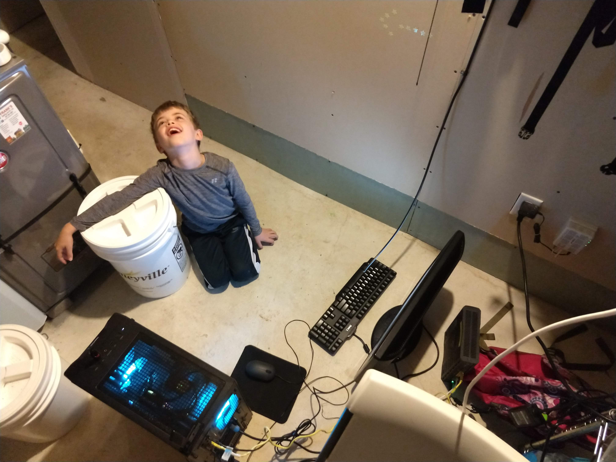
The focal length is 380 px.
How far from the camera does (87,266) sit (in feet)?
4.91

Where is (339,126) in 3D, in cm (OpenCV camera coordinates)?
(12, -41, 147)

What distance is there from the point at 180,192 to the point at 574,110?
1211 mm

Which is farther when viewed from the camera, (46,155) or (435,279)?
(46,155)

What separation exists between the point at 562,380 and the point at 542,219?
19.9 inches

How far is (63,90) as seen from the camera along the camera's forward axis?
90.1 inches

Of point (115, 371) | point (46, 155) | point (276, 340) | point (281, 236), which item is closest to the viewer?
point (115, 371)

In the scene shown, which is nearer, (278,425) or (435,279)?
(435,279)

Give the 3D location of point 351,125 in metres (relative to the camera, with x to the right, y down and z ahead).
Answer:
(0.16, -0.40, 1.43)

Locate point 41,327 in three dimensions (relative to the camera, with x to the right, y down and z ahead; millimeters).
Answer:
(-1026, 372, 1449)

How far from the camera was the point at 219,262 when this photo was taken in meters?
1.53

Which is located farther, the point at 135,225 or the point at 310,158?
the point at 310,158

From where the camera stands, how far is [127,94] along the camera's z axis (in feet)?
7.26

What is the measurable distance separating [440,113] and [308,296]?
2.77ft

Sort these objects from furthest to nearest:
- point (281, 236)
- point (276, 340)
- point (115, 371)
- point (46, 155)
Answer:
point (281, 236) → point (276, 340) → point (46, 155) → point (115, 371)

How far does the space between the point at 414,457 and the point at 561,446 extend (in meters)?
0.77

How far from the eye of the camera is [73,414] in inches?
48.5

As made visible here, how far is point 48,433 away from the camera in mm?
1174

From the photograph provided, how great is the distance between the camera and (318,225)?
1.75 metres

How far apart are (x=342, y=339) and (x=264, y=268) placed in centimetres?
46

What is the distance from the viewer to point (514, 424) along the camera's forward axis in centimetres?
111

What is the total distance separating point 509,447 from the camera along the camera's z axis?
57cm

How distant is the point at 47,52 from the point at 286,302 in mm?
2395
